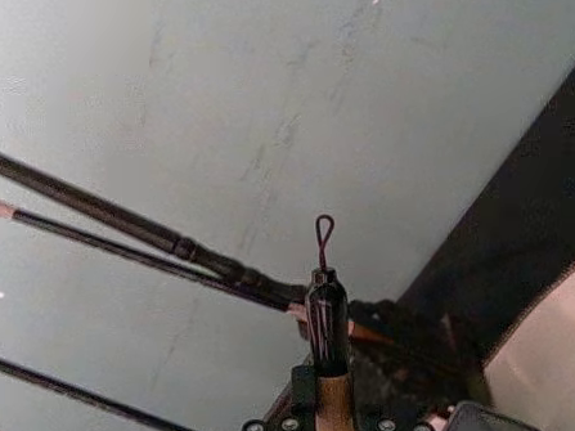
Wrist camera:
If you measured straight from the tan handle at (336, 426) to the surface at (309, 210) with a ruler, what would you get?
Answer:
That's roughly 31.1 cm.
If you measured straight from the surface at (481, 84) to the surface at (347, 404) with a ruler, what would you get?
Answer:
That's roughly 31.1 cm.
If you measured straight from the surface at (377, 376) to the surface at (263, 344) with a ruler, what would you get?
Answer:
That's roughly 27.1 cm.
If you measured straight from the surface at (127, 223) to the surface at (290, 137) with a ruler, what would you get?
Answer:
That's roughly 17.9 cm.
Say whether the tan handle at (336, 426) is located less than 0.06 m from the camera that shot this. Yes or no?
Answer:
No.
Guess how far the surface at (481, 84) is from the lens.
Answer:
Roughly 38.3 cm.
